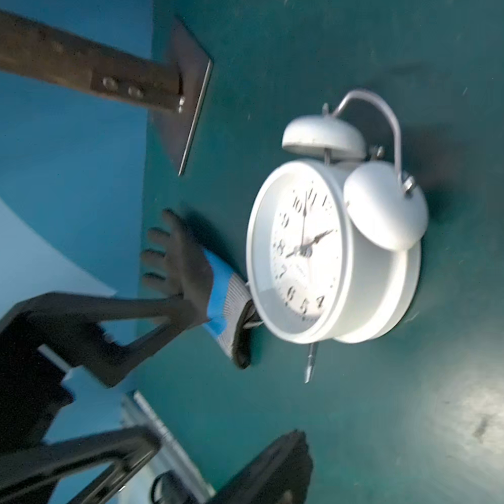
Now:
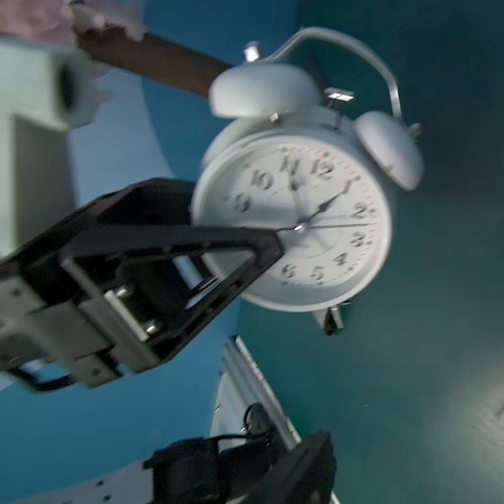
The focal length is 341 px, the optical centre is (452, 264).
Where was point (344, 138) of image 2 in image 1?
moved
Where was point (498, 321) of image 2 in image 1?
[462, 306]
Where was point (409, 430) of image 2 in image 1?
[363, 474]
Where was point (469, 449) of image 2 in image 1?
[446, 487]
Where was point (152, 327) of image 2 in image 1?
moved
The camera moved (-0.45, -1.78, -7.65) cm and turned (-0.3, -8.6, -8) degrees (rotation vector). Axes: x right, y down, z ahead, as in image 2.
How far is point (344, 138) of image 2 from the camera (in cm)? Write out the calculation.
In image 1: it moved, so can't triangulate
Depth by eye ≈ 19.6 cm
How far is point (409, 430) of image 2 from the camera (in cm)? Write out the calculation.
In image 1: (363, 474)
Lens distortion: small, but non-square pixels can throw off triangulation
Depth by eye ≈ 33.5 cm
